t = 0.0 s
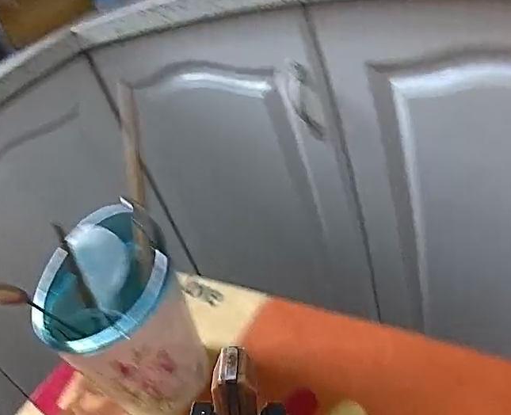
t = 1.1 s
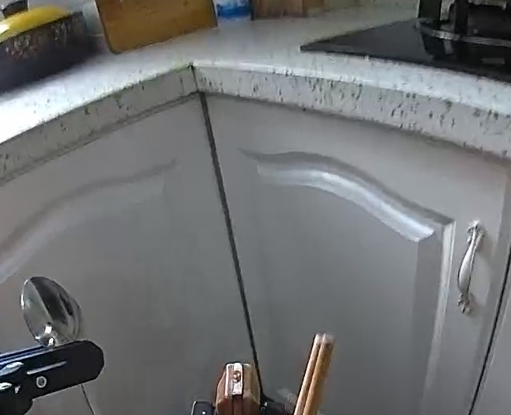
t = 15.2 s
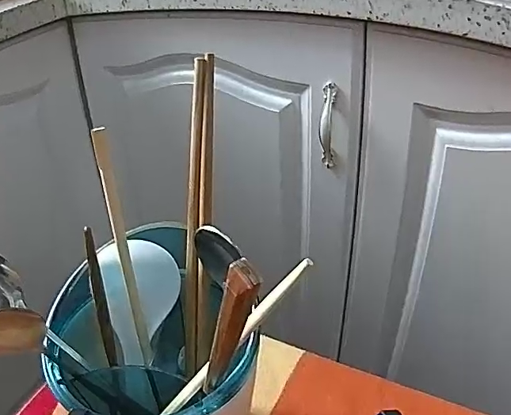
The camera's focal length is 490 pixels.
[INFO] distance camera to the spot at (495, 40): 16.2 inches
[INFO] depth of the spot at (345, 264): 26.6 inches
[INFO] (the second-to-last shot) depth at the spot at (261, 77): 21.8 inches
